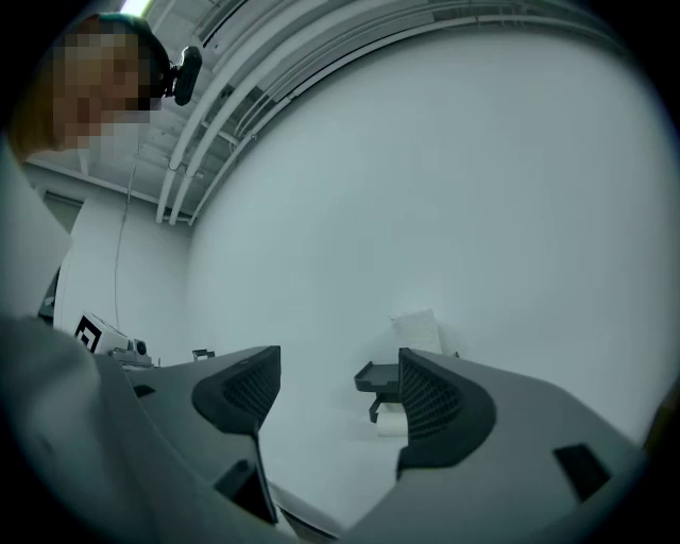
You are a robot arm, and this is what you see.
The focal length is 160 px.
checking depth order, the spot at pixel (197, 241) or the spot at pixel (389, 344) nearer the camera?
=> spot at pixel (389, 344)
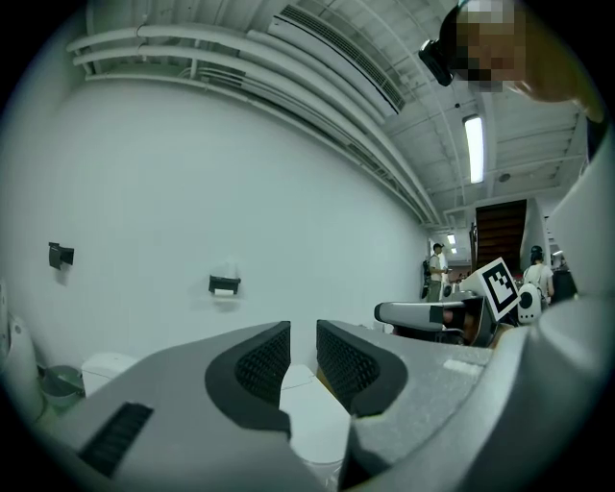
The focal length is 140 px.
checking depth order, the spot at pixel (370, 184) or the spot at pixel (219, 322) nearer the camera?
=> spot at pixel (219, 322)
